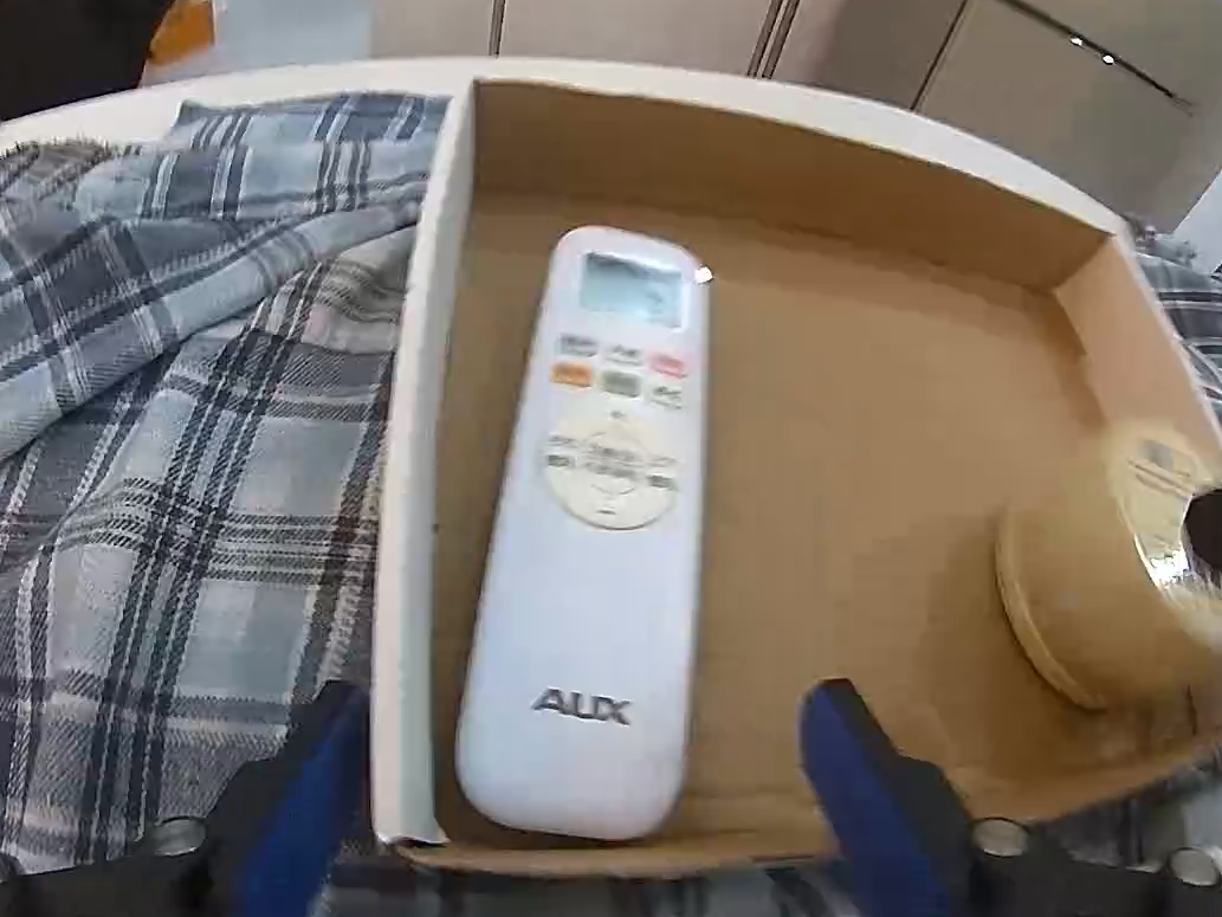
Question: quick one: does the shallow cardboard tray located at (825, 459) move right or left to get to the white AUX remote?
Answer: left

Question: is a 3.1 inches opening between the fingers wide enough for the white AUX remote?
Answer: yes

